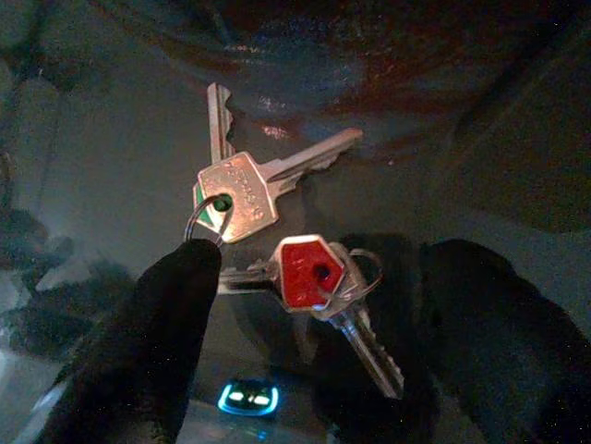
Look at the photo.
> Point to any keys. Return JSON.
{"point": [301, 273]}
> From the viewpoint of this shot, is point <485, 307> under 0.2 m away? Return JSON.
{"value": true}
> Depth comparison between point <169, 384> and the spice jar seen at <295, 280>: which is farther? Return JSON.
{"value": null}
> Tell me if point <70, 301> is nearer to the camera than 0.06 m. Return JSON.
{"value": false}
